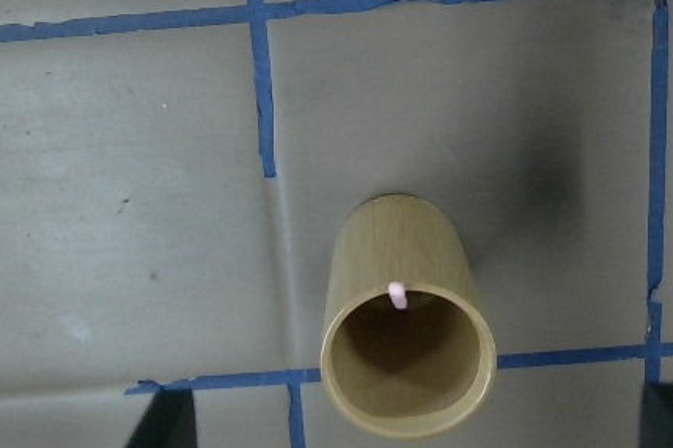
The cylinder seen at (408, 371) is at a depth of 39 cm.
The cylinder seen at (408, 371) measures 7 cm across.
